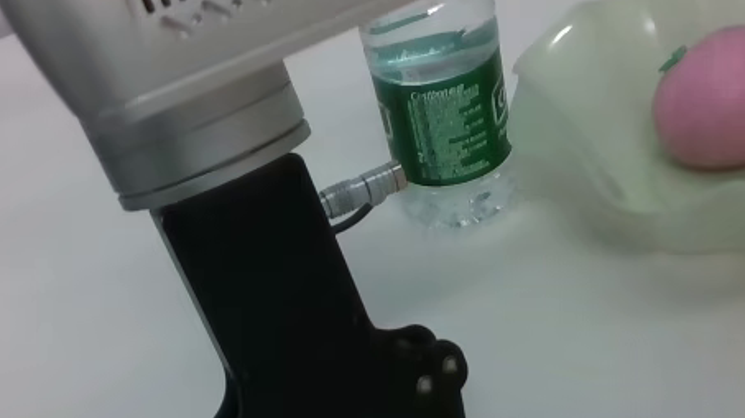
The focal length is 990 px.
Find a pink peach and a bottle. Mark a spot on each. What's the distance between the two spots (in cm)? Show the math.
Pink peach: at (729, 96), depth ~ 43.8 cm
Bottle: at (438, 104), depth ~ 43.4 cm
Gap in the image plane ~ 12.7 cm
Depth gap = 43.8 - 43.4 = 0.4 cm
Straight-line distance = sqrt(gap in the image plane**2 + depth gap**2) = sqrt(12.7**2 + 0.4**2) = 12.7 cm
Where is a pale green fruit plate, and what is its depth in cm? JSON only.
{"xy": [602, 186], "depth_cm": 41.7}
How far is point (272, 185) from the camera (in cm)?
22.4
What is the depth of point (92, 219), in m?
0.559
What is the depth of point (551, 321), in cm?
42.3
